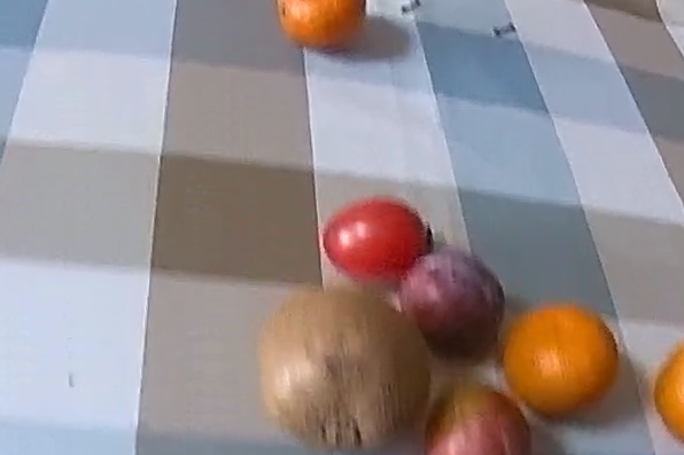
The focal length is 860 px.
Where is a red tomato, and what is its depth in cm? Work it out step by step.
Pixel: (378, 238)
Endpoints: (342, 271), (406, 205)
Span in pixels = √((406 − 342)² + (271 − 205)²) = 92 px
Physical span ≈ 3.3 cm
Distance from the camera = focal length × physical span / span in pixels = 860 × 3.3 / 92 = 30.8 cm
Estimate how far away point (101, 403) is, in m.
0.271
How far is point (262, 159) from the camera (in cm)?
34.9
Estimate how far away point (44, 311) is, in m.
0.290
